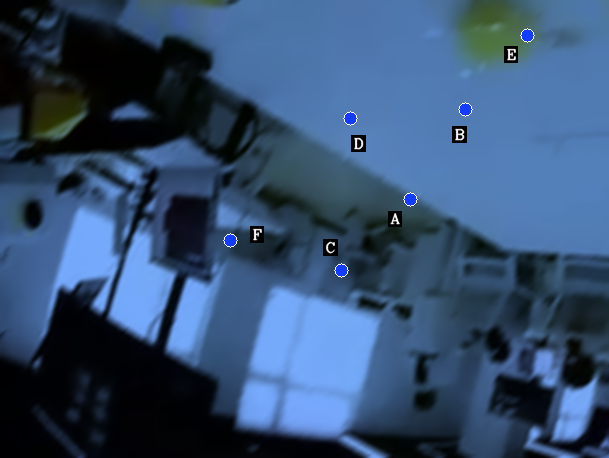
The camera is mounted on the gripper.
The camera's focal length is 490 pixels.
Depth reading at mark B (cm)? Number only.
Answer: 66
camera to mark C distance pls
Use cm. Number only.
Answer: 527
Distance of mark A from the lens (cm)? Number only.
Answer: 395
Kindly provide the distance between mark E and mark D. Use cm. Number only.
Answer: 45
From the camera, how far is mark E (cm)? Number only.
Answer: 41
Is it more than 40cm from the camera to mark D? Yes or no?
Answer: Yes.
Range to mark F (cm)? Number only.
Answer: 502
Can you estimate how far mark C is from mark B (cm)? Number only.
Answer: 466
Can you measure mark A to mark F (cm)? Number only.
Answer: 199
